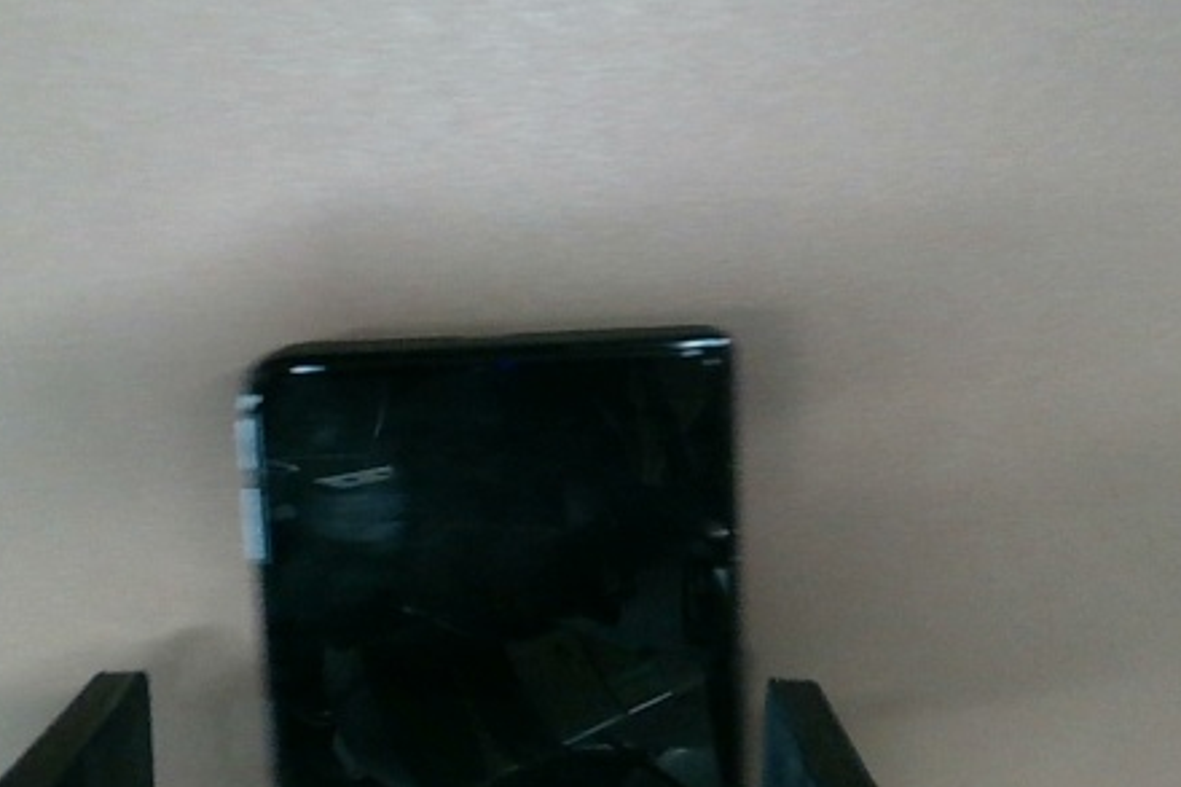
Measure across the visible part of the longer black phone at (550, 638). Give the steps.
Real span ~ 6.7 cm
Edges: (265, 648), (740, 632)
Apparent span = sqrt((740 - 265)**2 + (648 - 632)**2) = 475 px
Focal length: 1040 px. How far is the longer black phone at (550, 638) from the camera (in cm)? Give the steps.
Distance = focal length * real span / apparent span = 1040 * 6.7 / 475 = 14.7 cm
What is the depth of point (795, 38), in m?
0.153
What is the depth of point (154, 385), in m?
0.157
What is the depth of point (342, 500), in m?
0.144
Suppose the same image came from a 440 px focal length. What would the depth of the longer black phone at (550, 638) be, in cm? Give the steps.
Distance = focal length * real span / apparent span = 440 * 6.7 / 475 = 6.2 cm
